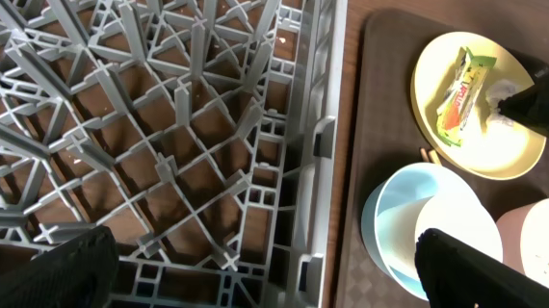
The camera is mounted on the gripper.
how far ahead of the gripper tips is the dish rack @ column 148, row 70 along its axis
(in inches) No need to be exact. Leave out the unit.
9
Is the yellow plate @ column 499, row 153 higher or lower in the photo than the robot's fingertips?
Higher
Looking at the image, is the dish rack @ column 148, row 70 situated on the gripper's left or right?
left
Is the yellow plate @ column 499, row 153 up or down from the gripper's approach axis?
down
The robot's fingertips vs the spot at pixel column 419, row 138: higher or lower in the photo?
Lower
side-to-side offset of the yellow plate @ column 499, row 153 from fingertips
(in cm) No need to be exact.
right: 28
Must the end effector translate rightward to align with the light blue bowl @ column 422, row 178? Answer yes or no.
Yes
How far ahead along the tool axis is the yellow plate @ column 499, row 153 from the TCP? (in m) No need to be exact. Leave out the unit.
0.25
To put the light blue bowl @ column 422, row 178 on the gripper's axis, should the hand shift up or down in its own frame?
down
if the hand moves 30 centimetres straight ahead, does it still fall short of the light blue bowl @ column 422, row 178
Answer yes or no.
No
